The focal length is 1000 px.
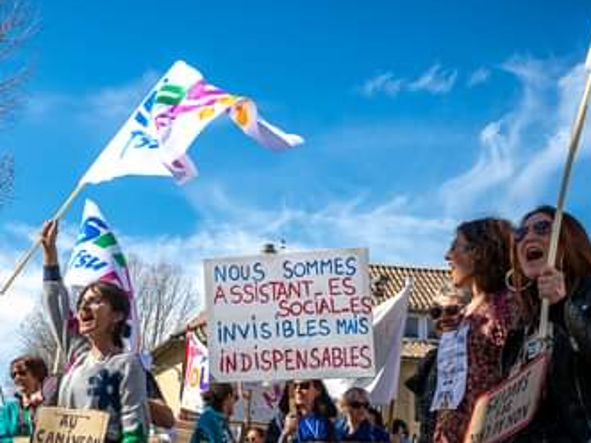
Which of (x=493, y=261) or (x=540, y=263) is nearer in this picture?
(x=540, y=263)

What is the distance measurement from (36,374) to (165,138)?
2.35 metres

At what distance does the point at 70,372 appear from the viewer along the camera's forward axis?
16.5 ft

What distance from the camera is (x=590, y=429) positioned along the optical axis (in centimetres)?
370

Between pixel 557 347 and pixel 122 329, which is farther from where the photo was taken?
pixel 122 329

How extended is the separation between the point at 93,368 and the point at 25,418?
13.6 ft

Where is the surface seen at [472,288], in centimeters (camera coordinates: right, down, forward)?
(96, 37, 554)

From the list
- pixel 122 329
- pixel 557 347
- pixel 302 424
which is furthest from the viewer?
pixel 302 424

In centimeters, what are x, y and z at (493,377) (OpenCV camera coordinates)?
(94, 75, 487)

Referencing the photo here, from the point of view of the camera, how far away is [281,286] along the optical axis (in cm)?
912

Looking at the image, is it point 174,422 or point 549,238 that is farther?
point 174,422

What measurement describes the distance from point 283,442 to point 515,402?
13.8ft

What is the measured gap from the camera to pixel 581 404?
12.4 feet

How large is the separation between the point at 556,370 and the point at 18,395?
639cm

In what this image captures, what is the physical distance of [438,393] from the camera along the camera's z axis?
5276 millimetres

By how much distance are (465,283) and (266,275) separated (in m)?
4.01

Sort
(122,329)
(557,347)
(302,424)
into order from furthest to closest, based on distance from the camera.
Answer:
1. (302,424)
2. (122,329)
3. (557,347)

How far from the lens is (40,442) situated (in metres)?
4.78

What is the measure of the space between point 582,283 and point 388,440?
5.88 m

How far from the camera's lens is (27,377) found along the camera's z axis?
8374mm

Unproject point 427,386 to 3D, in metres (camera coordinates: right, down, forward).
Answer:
(0.79, 0.99, 6.07)

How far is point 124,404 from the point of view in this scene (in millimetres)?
4714

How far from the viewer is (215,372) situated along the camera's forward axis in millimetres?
8880
